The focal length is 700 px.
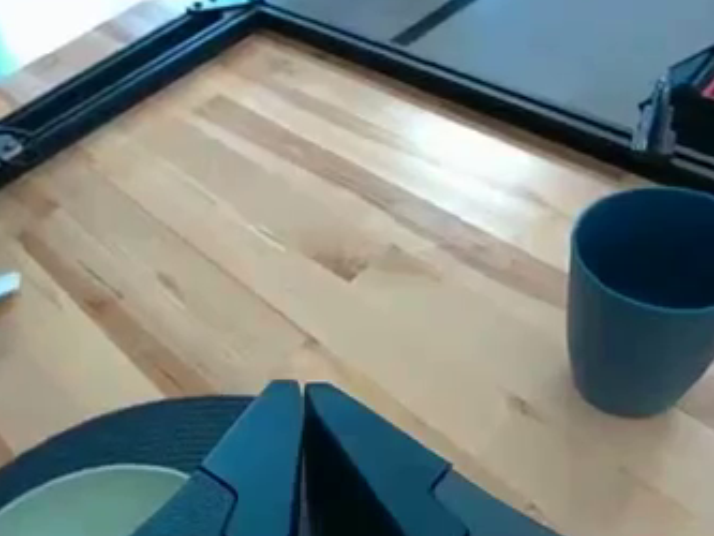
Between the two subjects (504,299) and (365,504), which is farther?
(504,299)

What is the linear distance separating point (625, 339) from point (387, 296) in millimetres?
164

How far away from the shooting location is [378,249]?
49.4 cm

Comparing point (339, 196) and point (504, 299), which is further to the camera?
point (339, 196)

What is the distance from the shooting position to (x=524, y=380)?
40.9cm

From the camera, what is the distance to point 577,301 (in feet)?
1.143

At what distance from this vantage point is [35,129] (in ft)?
2.088

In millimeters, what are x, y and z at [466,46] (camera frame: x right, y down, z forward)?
(361, -754, 2491)

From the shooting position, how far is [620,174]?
0.523 m

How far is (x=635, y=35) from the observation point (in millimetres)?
2414

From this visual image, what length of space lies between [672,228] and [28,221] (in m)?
0.467

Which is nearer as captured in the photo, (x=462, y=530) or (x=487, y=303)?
(x=462, y=530)

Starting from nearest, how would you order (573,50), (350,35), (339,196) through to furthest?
(339,196), (350,35), (573,50)

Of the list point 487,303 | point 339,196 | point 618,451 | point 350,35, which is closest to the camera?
point 618,451

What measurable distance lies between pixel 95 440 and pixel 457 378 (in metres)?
0.220

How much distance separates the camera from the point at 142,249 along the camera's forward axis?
1.697 feet

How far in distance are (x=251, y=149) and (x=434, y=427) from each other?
306mm

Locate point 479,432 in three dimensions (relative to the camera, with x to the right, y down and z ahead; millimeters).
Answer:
(65, 90, 388)

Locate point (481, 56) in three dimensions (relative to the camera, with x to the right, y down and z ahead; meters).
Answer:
(0.399, -0.695, 2.419)

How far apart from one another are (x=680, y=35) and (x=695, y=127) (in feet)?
4.756

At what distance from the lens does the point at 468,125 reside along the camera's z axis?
0.580 meters

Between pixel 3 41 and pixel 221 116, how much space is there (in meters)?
2.735

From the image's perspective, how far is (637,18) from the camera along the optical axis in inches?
97.75
